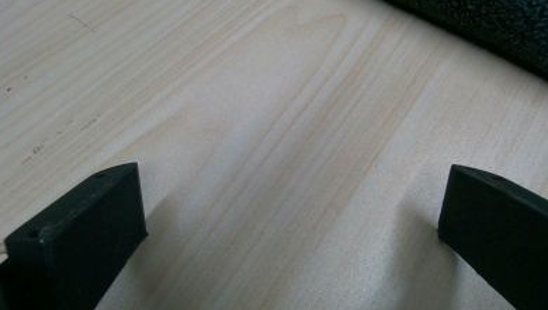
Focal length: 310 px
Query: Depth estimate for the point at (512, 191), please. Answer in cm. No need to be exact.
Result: Around 7 cm.
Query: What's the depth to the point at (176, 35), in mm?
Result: Around 135 mm.
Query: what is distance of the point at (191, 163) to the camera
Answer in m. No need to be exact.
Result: Around 0.11 m.
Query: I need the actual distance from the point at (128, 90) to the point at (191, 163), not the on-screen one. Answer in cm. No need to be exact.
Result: Around 4 cm.
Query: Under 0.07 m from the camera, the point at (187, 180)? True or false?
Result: False.
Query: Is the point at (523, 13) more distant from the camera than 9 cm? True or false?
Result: True.
